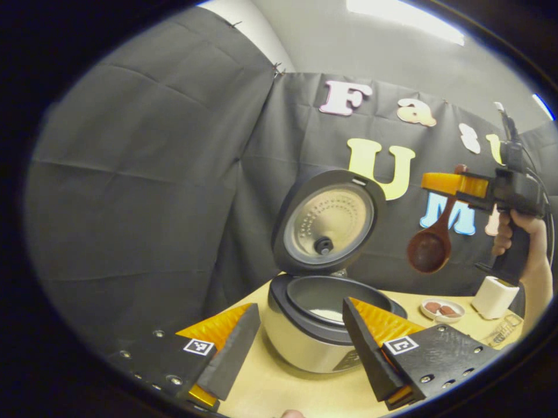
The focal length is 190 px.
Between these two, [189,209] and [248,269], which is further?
[248,269]

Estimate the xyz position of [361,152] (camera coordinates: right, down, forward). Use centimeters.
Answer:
(41.5, -33.0, 84.0)

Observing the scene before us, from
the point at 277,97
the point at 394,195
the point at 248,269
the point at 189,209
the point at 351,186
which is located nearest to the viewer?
the point at 351,186

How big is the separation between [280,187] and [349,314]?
0.808 meters

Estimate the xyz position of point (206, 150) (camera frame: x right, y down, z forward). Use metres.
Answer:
(-0.324, -0.290, 0.740)

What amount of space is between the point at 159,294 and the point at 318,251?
2.094ft

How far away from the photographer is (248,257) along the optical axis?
0.887 metres

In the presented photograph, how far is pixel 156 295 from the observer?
0.528m

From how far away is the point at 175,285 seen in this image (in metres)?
0.608

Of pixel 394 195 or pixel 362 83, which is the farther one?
pixel 362 83

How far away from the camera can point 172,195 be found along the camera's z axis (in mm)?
626

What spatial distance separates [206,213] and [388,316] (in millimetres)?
776

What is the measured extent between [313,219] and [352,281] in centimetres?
20.6

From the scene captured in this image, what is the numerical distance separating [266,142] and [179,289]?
0.910m

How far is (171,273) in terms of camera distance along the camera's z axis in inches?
23.79

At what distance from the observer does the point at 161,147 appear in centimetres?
55.7

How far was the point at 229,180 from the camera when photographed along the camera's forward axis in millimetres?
863

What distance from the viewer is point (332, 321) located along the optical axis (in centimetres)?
20.7

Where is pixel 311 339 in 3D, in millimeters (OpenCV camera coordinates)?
(37, 194, 182)

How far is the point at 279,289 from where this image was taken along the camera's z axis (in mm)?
310

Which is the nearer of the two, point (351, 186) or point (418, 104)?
point (351, 186)

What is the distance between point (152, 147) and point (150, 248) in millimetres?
411

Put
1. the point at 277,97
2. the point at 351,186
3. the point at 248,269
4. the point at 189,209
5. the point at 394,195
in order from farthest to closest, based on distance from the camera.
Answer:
the point at 277,97
the point at 248,269
the point at 394,195
the point at 189,209
the point at 351,186
